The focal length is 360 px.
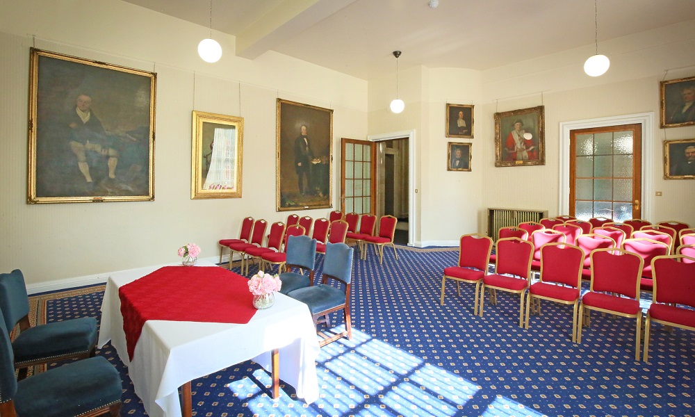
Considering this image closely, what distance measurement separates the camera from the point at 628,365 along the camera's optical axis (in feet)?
10.3

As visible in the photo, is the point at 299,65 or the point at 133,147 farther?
the point at 299,65

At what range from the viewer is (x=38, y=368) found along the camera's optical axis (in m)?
3.04

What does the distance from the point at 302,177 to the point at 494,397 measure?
20.6ft

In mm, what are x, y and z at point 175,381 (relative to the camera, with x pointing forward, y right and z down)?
(2004, -950, 957)

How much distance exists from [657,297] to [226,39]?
7421 mm

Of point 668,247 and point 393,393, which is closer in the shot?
point 393,393

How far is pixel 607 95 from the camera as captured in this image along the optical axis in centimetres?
724

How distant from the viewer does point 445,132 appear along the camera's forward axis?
895cm

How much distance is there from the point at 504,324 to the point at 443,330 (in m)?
0.75

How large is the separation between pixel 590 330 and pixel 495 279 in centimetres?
106

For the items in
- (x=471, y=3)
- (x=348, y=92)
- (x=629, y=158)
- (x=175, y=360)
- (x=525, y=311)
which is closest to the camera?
(x=175, y=360)

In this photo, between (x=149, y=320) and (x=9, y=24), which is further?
(x=9, y=24)

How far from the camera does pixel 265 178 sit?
24.8 feet

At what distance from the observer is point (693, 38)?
6285mm

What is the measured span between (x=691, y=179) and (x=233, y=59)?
28.1ft

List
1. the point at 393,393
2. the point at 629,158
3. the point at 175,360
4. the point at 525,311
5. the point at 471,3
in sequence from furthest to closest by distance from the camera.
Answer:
1. the point at 629,158
2. the point at 471,3
3. the point at 525,311
4. the point at 393,393
5. the point at 175,360

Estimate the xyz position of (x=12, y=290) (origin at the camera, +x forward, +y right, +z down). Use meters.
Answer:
(2.61, -2.41, 0.59)

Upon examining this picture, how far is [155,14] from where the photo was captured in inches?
235

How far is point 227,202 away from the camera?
702cm

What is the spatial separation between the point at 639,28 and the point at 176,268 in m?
8.57

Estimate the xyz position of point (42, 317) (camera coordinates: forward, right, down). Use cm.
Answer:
(412, -346, 124)

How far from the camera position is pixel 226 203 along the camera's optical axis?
7.00 meters
